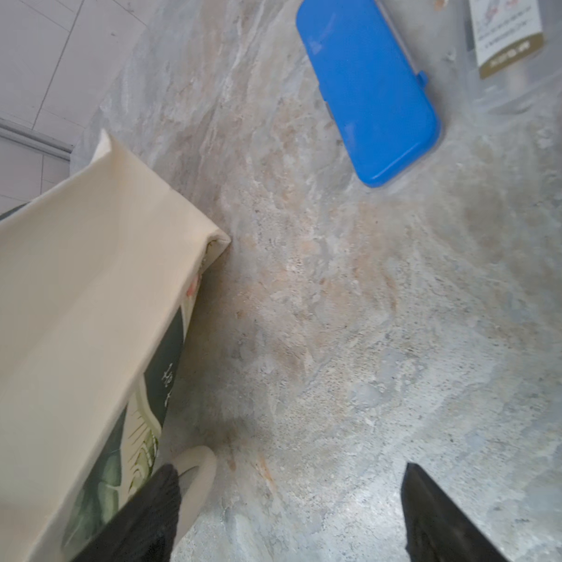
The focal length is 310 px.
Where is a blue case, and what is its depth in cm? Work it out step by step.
Position in the image: (371, 86)
Opposite edges: (324, 100), (409, 63)
Span in pixels = sqrt((409 - 324)^2 + (100 - 63)^2) = 93 px
Real span: about 5.8 cm
Depth = focal length * real span / span in pixels = 310 * 5.8 / 93 = 19.3 cm
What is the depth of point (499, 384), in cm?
15.3
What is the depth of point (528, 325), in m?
0.147
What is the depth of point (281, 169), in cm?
26.9
